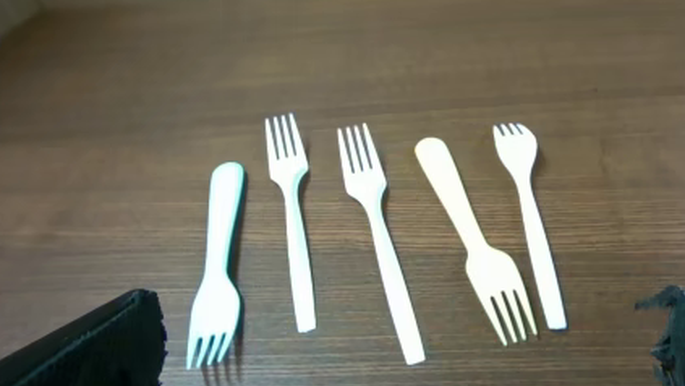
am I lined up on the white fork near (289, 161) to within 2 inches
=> no
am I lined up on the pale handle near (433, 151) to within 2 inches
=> no
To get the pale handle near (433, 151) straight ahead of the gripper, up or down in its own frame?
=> Move the gripper down.
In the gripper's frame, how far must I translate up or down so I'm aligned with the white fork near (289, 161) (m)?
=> You'd move 0.113 meters down.
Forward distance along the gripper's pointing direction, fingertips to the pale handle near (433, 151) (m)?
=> I'd say 0.255 meters.
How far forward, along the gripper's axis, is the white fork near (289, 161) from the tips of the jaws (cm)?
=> 25.6 centimeters forward.
